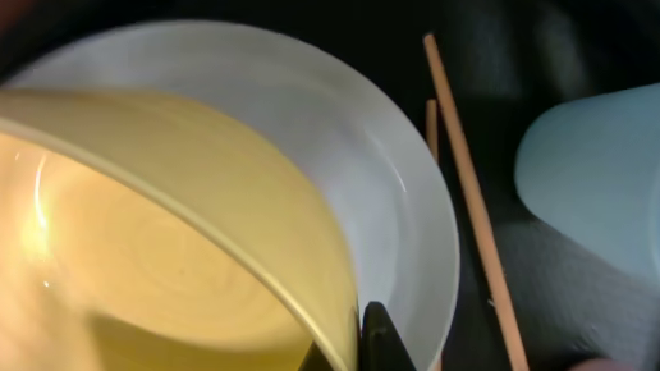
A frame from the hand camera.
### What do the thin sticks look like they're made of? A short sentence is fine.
They look like they're made of wood.

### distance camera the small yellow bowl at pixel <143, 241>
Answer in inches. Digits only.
5.0

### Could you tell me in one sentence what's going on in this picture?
A yellow bowl fills the left foreground in front of a white round dish, with two thin brown sticks and a pale blue cup-like object to the right on a dark surface.

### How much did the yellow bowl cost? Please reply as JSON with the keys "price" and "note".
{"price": null, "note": "I can't tell what the bowl cost from a photo."}

